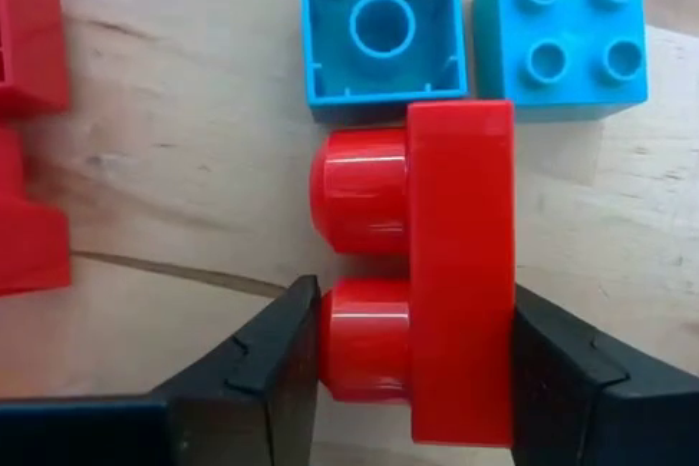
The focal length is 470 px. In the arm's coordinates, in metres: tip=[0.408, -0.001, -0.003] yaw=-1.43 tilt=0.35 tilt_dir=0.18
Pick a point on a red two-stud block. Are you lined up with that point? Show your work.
Red two-stud block: pixel (439, 253)
Spot straight below the gripper: (410, 303)
Gap right in the image ≈ 0.003 m
Gap up in the image ≈ 0.014 m
Image right, in the arm's axes = (cos(yaw), sin(yaw)) = (cos(-1.43), sin(-1.43)) = (0.140, -0.990)
Image up, in the arm's axes = (-sin(yaw), cos(yaw)) = (0.990, 0.140)
Move = gap right × image right + gap up × image up = 0.003 × (0.140, -0.990) + 0.014 × (0.990, 0.140) = (0.014, -0.001) m
Goal = tip + move = (0.408, -0.001) + (0.014, -0.001) = (0.422, -0.002) m
Distance to move = √(0.014² + (-0.001)²) = 0.014 m
Lined up (within 0.02 m)? 0.014 < 0.02, so yes
